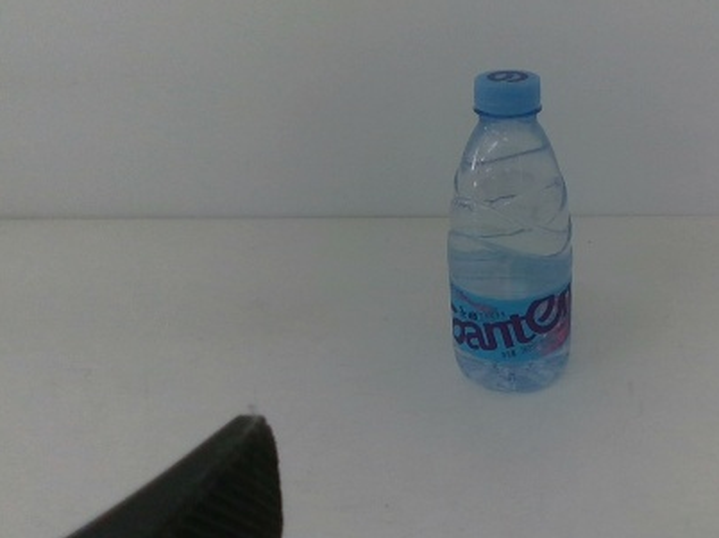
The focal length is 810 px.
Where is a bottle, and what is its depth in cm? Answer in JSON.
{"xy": [508, 233], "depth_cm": 40.1}
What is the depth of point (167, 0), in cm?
58.4
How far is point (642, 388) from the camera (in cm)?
44.5
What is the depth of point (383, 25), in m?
0.585
